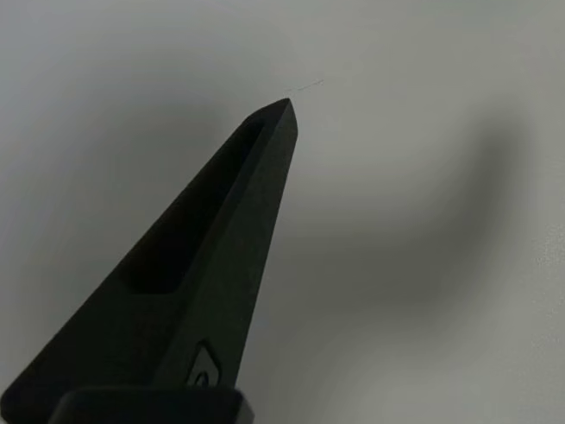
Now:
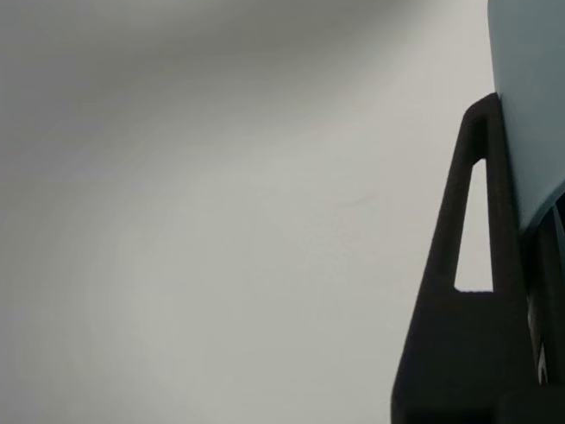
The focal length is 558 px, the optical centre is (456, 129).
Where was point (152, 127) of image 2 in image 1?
[51, 15]
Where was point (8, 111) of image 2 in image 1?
out of view
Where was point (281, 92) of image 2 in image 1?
out of view
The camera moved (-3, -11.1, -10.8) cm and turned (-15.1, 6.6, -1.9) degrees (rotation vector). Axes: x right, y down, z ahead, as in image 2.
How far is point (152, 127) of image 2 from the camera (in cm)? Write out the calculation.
Same point in image 1: (51, 15)
Lens distortion: too large to triangulate
Estimated depth ≈ 30.2 cm
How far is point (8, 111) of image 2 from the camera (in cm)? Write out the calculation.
Same point in image 1: out of view, so can't triangulate
Estimated depth ≈ 29.7 cm
